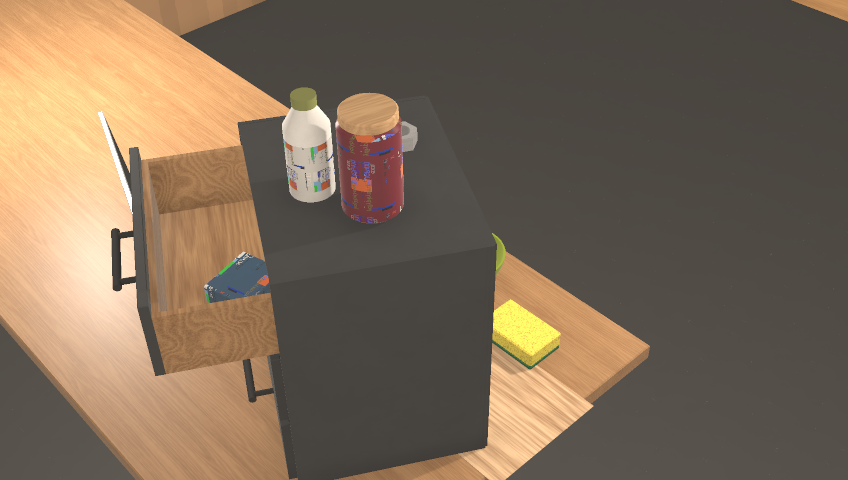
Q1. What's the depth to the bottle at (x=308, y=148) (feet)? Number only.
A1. 4

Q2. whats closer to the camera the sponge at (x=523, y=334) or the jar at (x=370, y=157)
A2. jar

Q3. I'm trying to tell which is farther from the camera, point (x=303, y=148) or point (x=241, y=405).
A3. point (x=241, y=405)

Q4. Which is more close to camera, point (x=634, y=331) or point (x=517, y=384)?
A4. point (x=517, y=384)

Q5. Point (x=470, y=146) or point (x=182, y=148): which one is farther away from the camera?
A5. point (x=470, y=146)

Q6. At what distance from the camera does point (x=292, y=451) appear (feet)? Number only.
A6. 4

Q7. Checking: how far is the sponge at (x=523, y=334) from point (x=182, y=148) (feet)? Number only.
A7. 3

